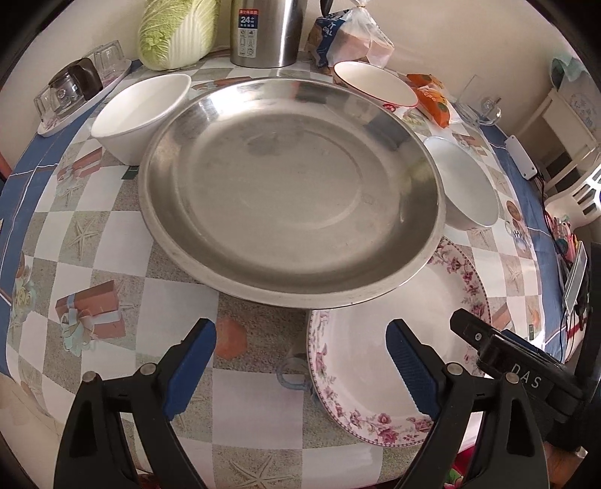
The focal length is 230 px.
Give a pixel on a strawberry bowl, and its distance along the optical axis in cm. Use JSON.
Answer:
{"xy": [376, 85], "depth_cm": 24.8}

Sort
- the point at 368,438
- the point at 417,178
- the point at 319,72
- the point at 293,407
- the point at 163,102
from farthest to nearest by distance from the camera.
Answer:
1. the point at 319,72
2. the point at 163,102
3. the point at 417,178
4. the point at 293,407
5. the point at 368,438

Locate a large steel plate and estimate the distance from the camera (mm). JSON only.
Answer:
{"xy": [289, 188], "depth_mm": 170}

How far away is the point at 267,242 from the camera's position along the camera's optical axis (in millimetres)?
151

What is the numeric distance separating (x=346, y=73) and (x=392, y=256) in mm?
261

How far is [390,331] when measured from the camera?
0.334 feet

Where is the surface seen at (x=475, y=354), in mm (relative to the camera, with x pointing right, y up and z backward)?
(164, -90, -155)

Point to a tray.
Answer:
(83, 107)

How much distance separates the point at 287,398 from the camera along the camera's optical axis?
142 mm

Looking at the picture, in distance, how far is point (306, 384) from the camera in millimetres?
148

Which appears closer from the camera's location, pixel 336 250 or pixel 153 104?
pixel 336 250

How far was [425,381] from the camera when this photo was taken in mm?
66

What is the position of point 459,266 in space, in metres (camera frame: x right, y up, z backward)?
(0.150, -0.008, -0.179)

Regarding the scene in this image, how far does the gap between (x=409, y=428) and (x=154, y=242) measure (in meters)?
0.26

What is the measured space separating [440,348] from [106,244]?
1.047ft

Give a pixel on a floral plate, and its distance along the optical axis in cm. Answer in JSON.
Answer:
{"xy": [376, 369], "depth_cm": 15.5}

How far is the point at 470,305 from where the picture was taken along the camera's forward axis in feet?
0.57

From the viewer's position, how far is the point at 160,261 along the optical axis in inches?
6.40

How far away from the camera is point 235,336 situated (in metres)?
0.15

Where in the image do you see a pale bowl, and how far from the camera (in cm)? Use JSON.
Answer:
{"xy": [466, 184], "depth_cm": 21.3}

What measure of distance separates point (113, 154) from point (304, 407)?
11.35 inches

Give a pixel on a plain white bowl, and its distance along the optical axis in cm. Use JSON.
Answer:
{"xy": [139, 113], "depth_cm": 19.0}

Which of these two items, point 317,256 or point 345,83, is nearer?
point 317,256
